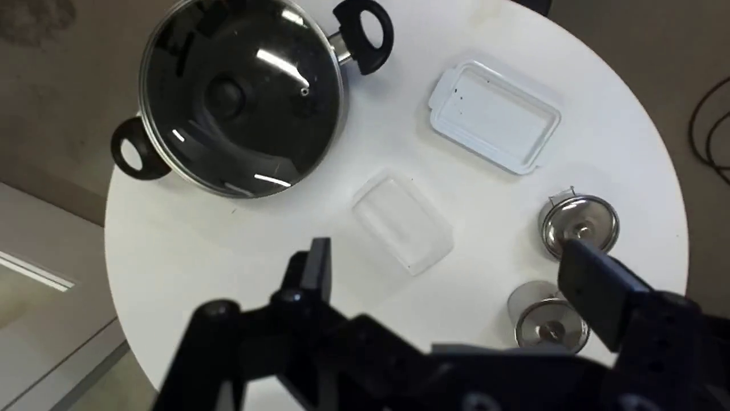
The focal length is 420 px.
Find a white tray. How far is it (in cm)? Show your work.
Pixel: (497, 117)
Edge pixels: (436, 84), (544, 145)
Apparent span = √((544 − 436)² + (145 − 84)²) = 124 px
Real span ≈ 17.1 cm
Distance from the camera = focal length × real span / apparent span = 420 × 17.1 / 124 = 57.9 cm
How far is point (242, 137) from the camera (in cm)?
60.2
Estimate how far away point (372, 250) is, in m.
0.652
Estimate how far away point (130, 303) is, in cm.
73.6
